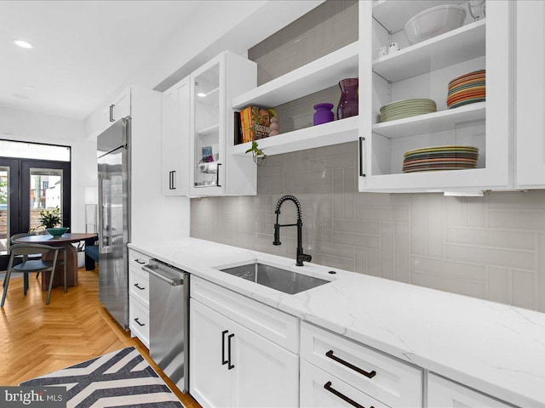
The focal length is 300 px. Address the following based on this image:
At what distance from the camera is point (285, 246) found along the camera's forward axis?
2121 millimetres

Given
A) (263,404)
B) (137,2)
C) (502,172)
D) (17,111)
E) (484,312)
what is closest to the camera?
(502,172)

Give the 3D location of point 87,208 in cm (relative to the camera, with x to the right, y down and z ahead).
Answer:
(-351, 9, 571)

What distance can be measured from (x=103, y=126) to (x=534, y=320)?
217 inches

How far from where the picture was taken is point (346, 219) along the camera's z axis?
5.81ft

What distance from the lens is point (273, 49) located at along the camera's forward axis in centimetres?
224

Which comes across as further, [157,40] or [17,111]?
[17,111]

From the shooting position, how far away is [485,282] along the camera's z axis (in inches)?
49.3

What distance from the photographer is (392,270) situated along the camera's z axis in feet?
5.10

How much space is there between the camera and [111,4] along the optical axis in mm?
2486

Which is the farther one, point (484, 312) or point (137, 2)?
point (137, 2)

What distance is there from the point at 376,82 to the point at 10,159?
6.18 m

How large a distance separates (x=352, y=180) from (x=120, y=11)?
2469mm

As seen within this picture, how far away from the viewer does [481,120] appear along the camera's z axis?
0.99m

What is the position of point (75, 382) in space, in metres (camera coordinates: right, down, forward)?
(-1.39, 1.26, 2.12)

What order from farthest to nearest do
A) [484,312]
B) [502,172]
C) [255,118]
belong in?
[255,118] → [484,312] → [502,172]

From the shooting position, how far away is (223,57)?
7.04 feet

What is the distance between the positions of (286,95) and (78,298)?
12.4 ft

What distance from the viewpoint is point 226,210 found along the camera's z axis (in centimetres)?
271

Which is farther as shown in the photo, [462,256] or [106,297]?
[106,297]

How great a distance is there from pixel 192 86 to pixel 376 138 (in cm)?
175

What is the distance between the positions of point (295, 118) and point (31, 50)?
3137 mm

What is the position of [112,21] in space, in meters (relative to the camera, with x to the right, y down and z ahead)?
(-1.45, -1.65, 2.72)
